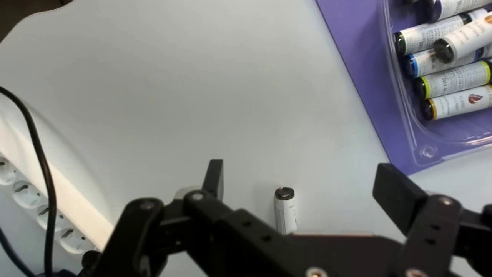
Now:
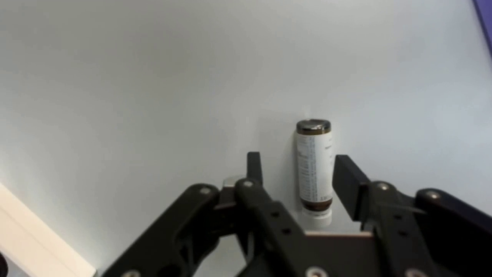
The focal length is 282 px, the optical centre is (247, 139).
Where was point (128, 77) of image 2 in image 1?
[179, 160]
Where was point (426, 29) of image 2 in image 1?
[347, 141]
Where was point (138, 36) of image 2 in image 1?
[185, 140]
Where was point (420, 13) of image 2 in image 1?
[343, 134]
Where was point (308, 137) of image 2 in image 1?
[280, 201]
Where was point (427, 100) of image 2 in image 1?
[351, 179]
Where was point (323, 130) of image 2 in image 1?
[289, 197]
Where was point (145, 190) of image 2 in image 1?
hidden
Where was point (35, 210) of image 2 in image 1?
hidden
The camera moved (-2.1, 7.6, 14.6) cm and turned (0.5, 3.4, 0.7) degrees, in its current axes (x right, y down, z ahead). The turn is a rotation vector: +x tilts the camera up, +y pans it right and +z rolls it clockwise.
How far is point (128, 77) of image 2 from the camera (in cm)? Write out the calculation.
Match in image 1: (179, 160)
Lens distortion: small
Without the rotation = (179, 160) rotated by (-0.5, -3.4, -0.7) degrees = (161, 164)
Parallax in y = 164 - 77 = 87 px
Pixels from centre = 164 - 139 = 25 px
Depth = (focal length * move down - pixels from centre * move ahead) / parallax = (282 * 7.6 - 25 * 14.6) / 87 = (2143.2 - 365) / 87 = 1778.2 / 87 = 20.4 cm
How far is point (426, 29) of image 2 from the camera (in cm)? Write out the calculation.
Match in image 1: (347, 141)
Lens distortion: small
Without the rotation = (347, 141) rotated by (-0.5, -3.4, -0.7) degrees = (329, 142)
Parallax in y = 142 - 29 = 113 px
Pixels from centre = 142 - 139 = 3 px
Depth = (focal length * move down - pixels from centre * move ahead) / parallax = (282 * 7.6 - 3 * 14.6) / 113 = (2143.2 - 43.8) / 113 = 2099.4 / 113 = 18.6 cm
